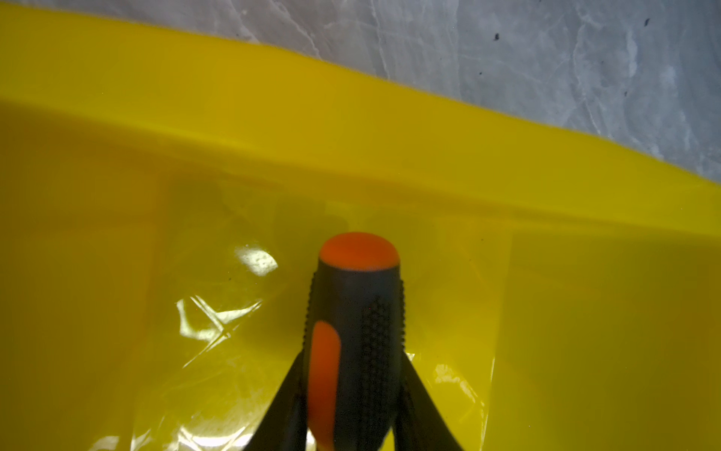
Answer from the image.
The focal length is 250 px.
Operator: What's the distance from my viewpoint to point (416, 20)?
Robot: 11.8 cm
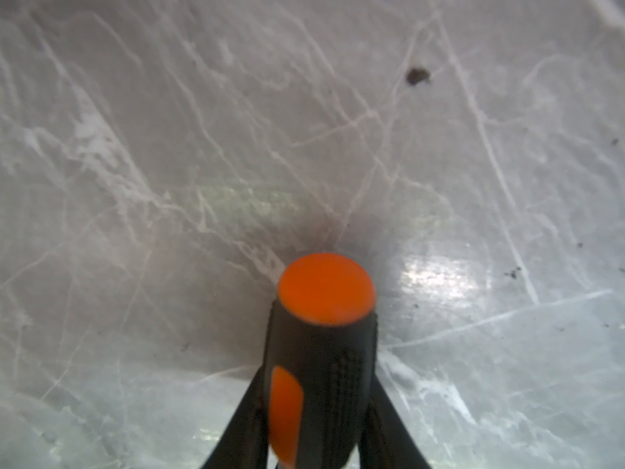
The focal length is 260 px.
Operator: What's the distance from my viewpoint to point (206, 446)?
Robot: 11.6 cm
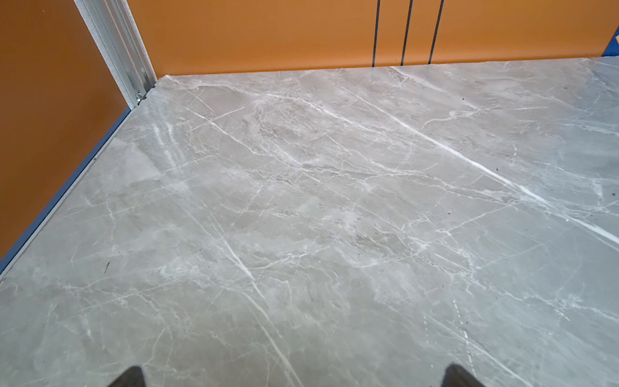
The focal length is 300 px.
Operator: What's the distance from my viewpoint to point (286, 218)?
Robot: 23.4 cm
